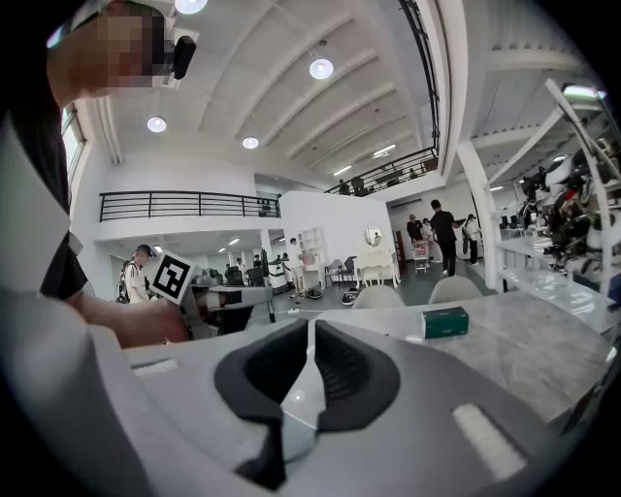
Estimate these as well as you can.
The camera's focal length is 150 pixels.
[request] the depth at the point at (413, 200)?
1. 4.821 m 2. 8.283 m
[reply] 1.
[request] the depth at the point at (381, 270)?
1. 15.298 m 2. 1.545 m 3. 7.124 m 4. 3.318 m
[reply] 4.
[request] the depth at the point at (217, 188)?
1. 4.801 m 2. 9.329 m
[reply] 1.
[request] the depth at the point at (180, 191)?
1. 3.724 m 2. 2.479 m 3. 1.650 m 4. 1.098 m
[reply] 1.
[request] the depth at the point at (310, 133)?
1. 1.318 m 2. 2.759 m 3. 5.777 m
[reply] 3.
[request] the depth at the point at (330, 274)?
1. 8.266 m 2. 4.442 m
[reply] 2.
